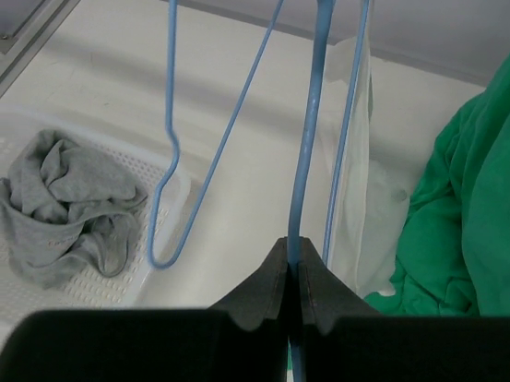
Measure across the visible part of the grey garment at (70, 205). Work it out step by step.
True size ≈ 19.9 cm
Endpoints: (32, 281), (98, 151)
Size in the image = √((98 − 32)² + (281 − 151)²) = 146 px
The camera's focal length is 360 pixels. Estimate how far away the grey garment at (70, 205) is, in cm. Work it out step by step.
Distance from the camera = focal length × true size ÷ size in the image = 360 × 19.9 ÷ 146 = 49.1 cm
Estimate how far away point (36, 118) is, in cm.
51.3
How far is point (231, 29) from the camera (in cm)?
68.9
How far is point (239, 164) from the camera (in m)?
0.582
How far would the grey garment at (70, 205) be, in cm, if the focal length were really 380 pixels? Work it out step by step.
Distance from the camera = focal length × true size ÷ size in the image = 380 × 19.9 ÷ 146 = 51.8 cm
